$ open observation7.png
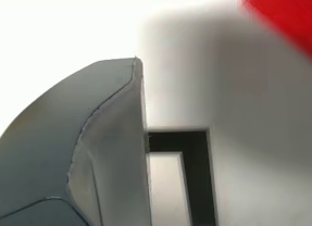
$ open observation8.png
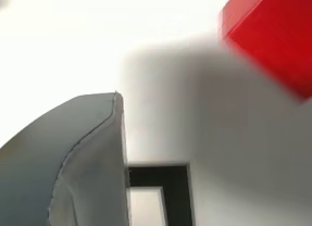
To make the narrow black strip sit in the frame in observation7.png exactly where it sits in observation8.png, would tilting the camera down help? no
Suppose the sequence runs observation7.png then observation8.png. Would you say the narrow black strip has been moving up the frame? no
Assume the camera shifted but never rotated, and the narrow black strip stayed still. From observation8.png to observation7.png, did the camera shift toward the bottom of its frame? yes
